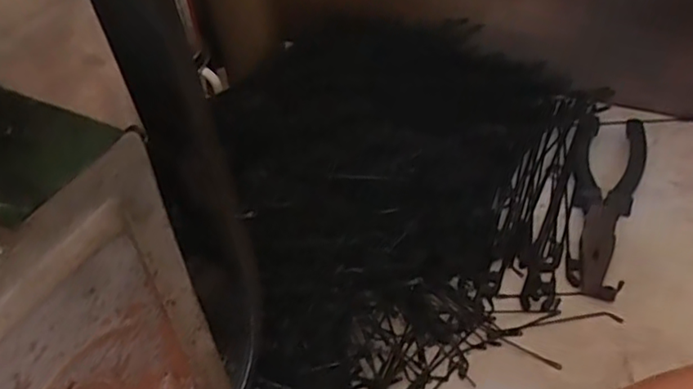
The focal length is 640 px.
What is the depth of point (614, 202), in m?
0.470
